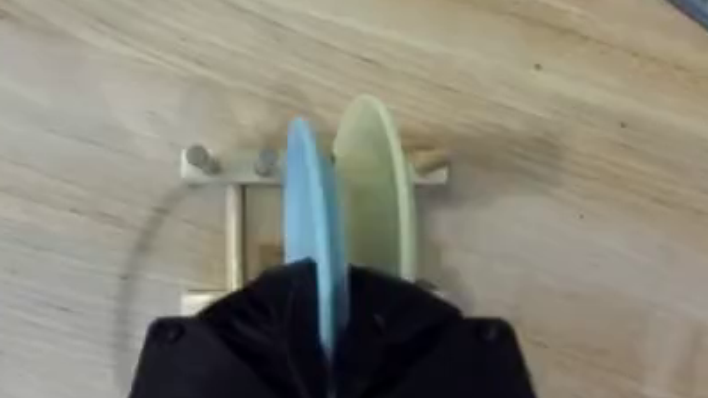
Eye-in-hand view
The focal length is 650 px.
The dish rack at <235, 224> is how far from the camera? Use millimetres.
About 308 mm

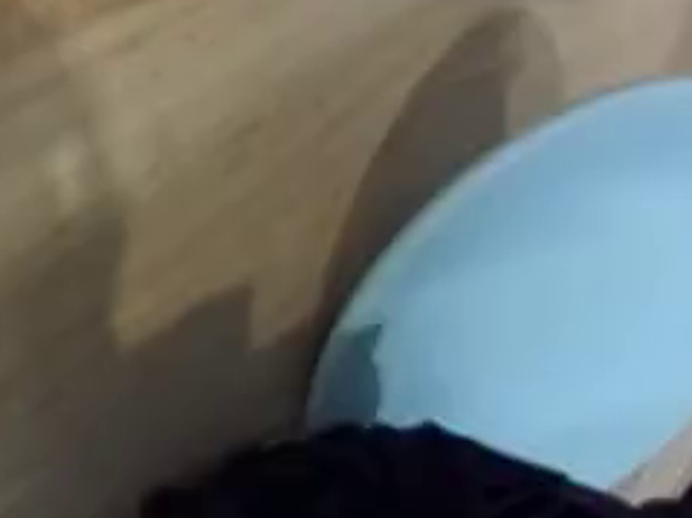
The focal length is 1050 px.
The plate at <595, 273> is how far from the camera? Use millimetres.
About 210 mm

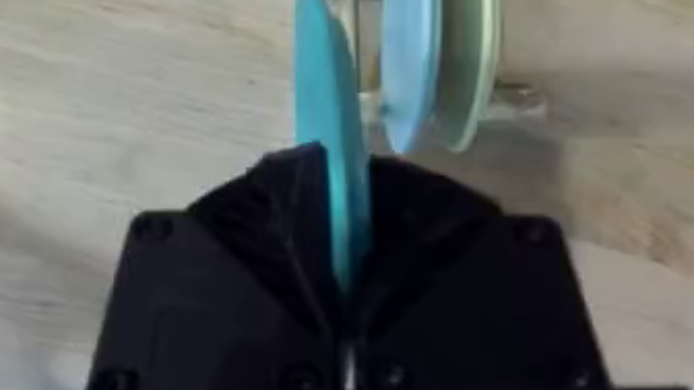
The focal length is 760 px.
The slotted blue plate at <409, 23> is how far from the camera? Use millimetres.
About 319 mm

